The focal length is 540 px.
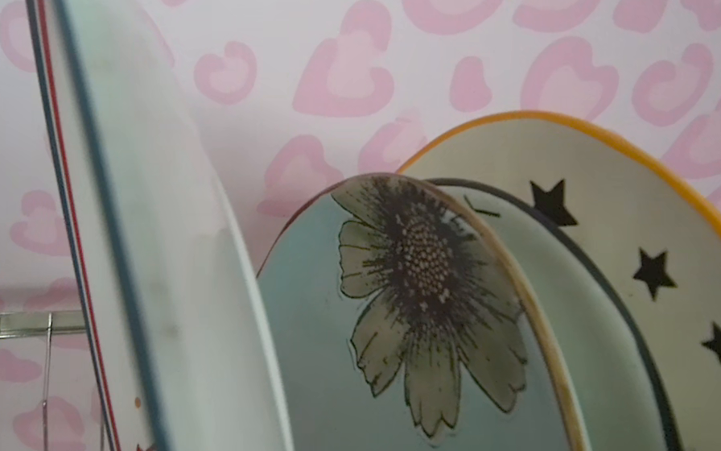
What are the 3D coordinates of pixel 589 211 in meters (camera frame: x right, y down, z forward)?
(0.071, -0.004, 0.184)

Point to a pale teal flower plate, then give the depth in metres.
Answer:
(428, 407), 0.170 metres

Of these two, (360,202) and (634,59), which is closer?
(360,202)

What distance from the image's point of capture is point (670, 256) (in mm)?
160

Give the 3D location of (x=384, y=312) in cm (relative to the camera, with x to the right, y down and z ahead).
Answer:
(0.7, 2.9, 19.4)

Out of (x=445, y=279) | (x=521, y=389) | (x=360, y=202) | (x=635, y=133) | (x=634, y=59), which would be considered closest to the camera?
(x=521, y=389)

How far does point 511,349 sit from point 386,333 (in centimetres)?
6.0

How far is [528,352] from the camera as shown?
13.4cm

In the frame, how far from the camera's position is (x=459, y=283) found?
0.530ft

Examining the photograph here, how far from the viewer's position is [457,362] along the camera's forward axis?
0.161 metres

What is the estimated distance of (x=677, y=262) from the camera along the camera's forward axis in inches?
6.22

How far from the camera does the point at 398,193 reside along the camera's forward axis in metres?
0.183

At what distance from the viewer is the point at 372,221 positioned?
0.198 meters

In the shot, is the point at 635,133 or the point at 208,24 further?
the point at 635,133

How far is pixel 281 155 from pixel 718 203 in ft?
1.231

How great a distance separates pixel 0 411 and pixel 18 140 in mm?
226

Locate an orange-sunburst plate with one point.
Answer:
(177, 324)

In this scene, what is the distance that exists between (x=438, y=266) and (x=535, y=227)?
0.030 metres

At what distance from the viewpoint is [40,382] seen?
40.3 centimetres
